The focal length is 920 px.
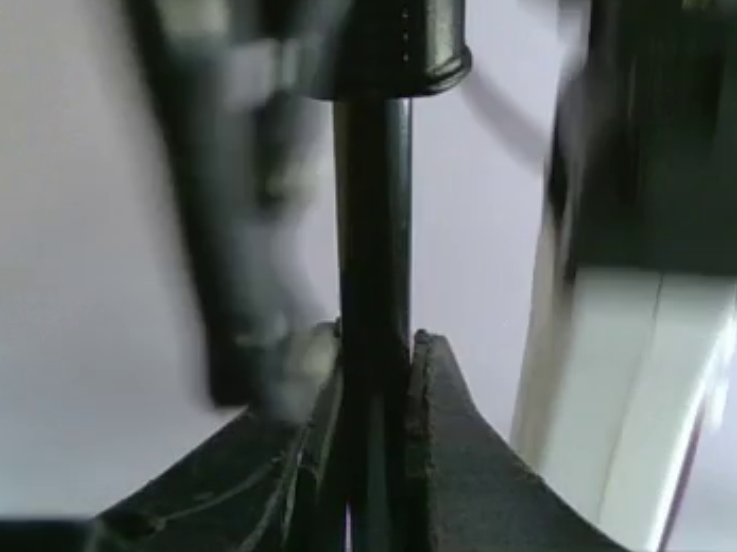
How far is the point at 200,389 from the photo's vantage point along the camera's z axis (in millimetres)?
685

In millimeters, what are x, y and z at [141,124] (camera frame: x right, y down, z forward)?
(-150, -102, 612)

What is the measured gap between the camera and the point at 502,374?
25.39 inches

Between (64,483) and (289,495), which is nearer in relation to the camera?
(289,495)

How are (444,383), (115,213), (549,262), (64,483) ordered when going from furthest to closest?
(64,483) → (115,213) → (549,262) → (444,383)

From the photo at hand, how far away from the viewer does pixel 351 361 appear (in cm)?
12.8

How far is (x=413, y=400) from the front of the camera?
0.367ft

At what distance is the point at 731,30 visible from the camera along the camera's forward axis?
0.210m

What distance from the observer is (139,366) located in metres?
0.685

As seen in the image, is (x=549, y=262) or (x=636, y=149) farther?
(x=549, y=262)

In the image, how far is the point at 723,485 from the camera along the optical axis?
0.673 metres

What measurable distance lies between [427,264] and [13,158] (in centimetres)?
29.1

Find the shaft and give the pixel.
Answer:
(376, 211)

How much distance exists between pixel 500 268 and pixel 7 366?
1.219 feet

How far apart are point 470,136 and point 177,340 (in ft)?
0.849

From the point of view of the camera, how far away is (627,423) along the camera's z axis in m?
0.284

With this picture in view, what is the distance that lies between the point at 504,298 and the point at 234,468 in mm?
543

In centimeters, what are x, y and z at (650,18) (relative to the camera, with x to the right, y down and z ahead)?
(6.9, -6.3, 21.3)
